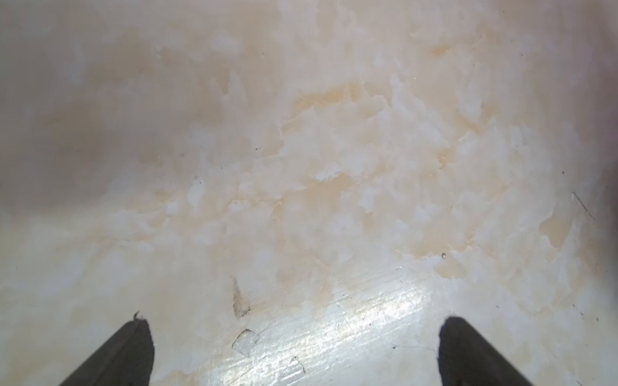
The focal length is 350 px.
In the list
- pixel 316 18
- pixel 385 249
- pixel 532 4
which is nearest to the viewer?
pixel 316 18

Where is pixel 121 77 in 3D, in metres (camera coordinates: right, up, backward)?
(-0.097, 0.056, -0.171)

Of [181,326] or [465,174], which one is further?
[465,174]

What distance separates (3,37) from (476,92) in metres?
0.293

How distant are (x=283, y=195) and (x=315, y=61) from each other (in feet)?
0.264

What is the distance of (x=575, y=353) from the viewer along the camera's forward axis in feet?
1.028

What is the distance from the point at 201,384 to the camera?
194mm

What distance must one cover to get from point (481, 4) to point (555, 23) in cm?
8.5

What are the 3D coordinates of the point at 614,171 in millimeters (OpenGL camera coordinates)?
(274, 20, -334)

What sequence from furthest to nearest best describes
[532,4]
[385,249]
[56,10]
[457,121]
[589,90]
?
[589,90], [532,4], [457,121], [385,249], [56,10]

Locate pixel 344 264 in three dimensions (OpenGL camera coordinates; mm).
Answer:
(21, -40, -227)

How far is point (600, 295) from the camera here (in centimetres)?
32.6

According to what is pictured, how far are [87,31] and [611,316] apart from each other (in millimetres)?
442

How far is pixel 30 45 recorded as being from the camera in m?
0.154

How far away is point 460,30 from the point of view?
0.260 meters

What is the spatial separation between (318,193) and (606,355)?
11.62 inches

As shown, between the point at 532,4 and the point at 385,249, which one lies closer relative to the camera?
the point at 385,249

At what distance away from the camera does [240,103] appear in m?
0.196

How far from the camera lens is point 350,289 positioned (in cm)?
22.9

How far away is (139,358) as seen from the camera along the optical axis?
0.093 metres

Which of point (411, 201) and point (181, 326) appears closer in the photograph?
point (181, 326)

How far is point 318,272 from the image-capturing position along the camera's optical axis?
0.720 ft

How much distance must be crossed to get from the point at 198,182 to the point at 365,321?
0.131 metres
